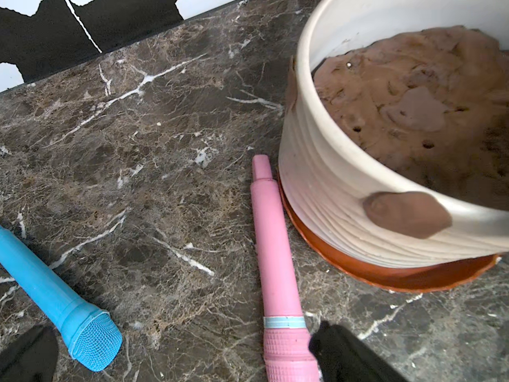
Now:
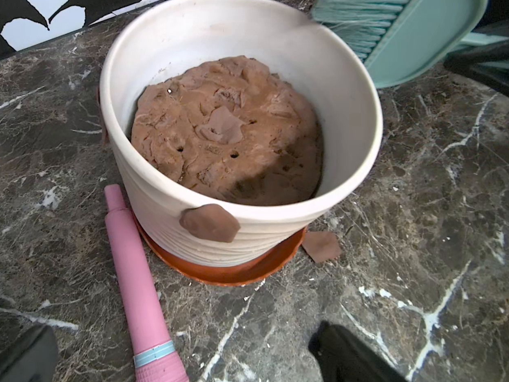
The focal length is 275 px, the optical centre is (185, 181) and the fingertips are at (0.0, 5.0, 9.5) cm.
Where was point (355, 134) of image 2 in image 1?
out of view
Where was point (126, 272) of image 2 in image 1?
[268, 240]
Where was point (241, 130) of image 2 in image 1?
[443, 117]
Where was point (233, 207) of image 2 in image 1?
[449, 201]
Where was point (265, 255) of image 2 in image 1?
[433, 268]
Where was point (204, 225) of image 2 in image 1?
[401, 212]
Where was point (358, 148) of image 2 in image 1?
out of view
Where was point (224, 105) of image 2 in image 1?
[424, 85]
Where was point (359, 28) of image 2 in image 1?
out of view
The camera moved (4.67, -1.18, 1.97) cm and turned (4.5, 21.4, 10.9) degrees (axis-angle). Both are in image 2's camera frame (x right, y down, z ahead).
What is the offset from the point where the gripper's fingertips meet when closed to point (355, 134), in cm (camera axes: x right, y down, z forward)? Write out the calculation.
In image 1: out of view, so can't triangulate
Depth by eye ≈ 20.9 cm
Right of the camera ≈ 12.9 cm
Down from the camera ≈ -3.3 cm
Offset = (right, down, depth) - fingertips = (12.9, -3.3, 20.9) - (0.0, 5.0, 9.5) = (12.9, -8.3, 11.4) cm
If I closed now, would that point be between the fingertips? no
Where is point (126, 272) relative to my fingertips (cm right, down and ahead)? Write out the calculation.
In image 1: (268, 240)
Lens distortion: small
Without the rotation = (268, 240) rotated by (-4.5, -21.4, -10.9) degrees = (175, 253)
Disparity in x = 175 - 126 = 49 px
Pixels from centre = 175 - 185 = -10 px
Depth = (focal length * move right - pixels from centre * move ahead) / disparity = (275 * 4.67 - (-10) * 1.97) / 49 = (1284.25 - (-19.7)) / 49 = 1303.95 / 49 = 26.6 cm
Right of the camera ≈ -5.7 cm
Down from the camera ≈ 8.3 cm
Offset = (right, down, depth) - fingertips = (-5.7, 8.3, 26.6) - (0.0, 5.0, 9.5) = (-5.7, 3.3, 17.1) cm
If I closed now, would that point be between the fingertips? no
